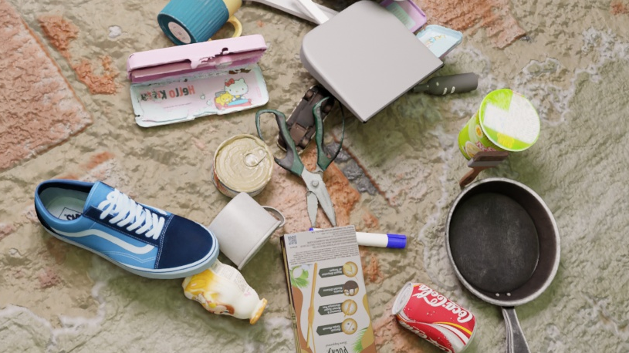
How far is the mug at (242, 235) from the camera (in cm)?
96.2
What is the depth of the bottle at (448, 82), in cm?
114.4
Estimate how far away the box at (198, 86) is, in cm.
102.1
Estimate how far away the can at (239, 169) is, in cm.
100.4
